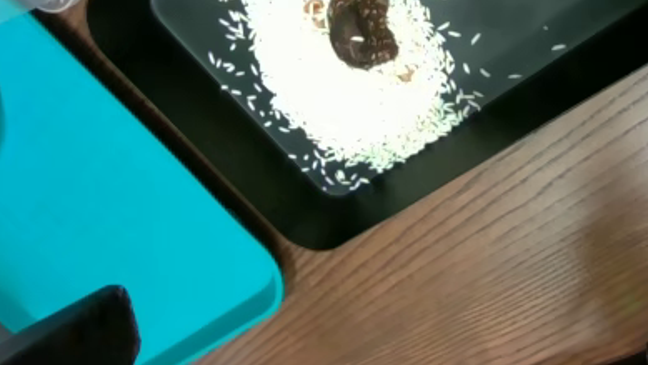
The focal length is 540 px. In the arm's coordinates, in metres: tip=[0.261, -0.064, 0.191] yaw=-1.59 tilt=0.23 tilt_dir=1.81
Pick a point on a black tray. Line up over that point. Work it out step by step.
Black tray: pixel (630, 4)
Going straight down, the gripper lands at: (482, 7)
Offset right in the image ≈ 0.067 m
Offset up in the image ≈ 0.005 m
Image right, in the arm's axes = (cos(yaw), sin(yaw)) = (cos(-1.59), sin(-1.59)) = (-0.019, -1.000)
Image up, in the arm's axes = (-sin(yaw), cos(yaw)) = (1.000, -0.019)
Move = offset right × image right + offset up × image up = 0.067 × (-0.019, -1.000) + 0.005 × (1.000, -0.019) = (0.004, -0.067) m
Target = tip + move = (0.261, -0.064) + (0.004, -0.067) = (0.265, -0.131) m
Distance to move = √(0.004² + (-0.067)²) = 0.067 m
Already lined up (within 0.02 m)? 0.067 ≥ 0.02, so no
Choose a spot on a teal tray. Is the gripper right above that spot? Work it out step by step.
Teal tray: pixel (79, 214)
Going straight down, the gripper lands at: (482, 7)
Offset right in the image ≈ -0.293 m
Offset up in the image ≈ -0.182 m
Image right, in the arm's axes = (cos(yaw), sin(yaw)) = (cos(-1.59), sin(-1.59)) = (-0.019, -1.000)
Image up, in the arm's axes = (-sin(yaw), cos(yaw)) = (1.000, -0.019)
Move = offset right × image right + offset up × image up = -0.293 × (-0.019, -1.000) + (-0.182) × (1.000, -0.019) = (-0.176, 0.296) m
Target = tip + move = (0.261, -0.064) + (-0.176, 0.296) = (0.085, 0.232) m
Distance to move = √((-0.176)² + 0.296²) = 0.344 m
Lined up (within 0.02 m)? 0.344 ≥ 0.02, so no
